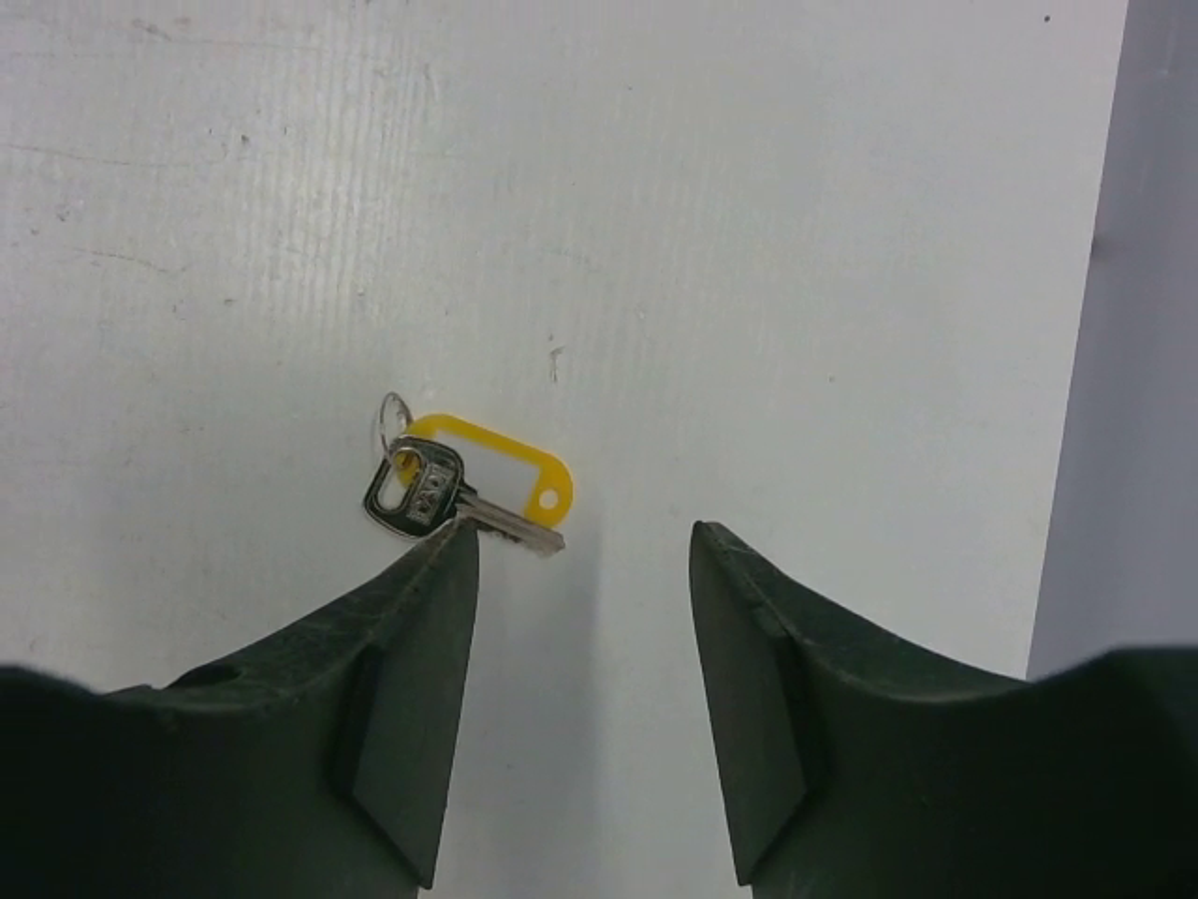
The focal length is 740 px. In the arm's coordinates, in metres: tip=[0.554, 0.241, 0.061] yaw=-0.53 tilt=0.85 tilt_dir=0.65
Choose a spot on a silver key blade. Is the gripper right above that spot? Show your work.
Silver key blade: at (493, 515)
Going straight down, the gripper lands at: (508, 501)
Error right in the picture ≈ -0.005 m
Error up in the picture ≈ -0.003 m
Picture right, in the arm's axes = (cos(yaw), sin(yaw)) = (cos(-0.53), sin(-0.53)) = (0.863, -0.506)
Picture up, in the arm's axes = (-sin(yaw), cos(yaw)) = (0.506, 0.863)
Move = error right * picture right + error up * picture up = -0.005 * (0.863, -0.506) + (-0.003) * (0.506, 0.863) = (-0.006, 0.000) m
Target = tip + move = (0.554, 0.241) + (-0.006, 0.000) = (0.548, 0.241) m
Distance to move = sqrt((-0.006)^2 + 0.000^2) = 0.006 m
Lined up (within 0.02 m)? 0.006 < 0.02, so yes
